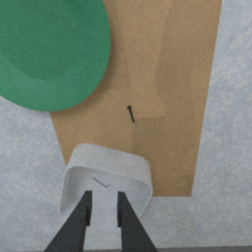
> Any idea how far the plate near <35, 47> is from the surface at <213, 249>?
Approximately 249.1 centimetres.
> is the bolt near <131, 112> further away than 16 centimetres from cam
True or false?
True.
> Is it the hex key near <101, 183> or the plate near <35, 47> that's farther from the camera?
The hex key.
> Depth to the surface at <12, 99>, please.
Approximately 27.2 centimetres.
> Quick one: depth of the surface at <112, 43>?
Approximately 25.2 centimetres.
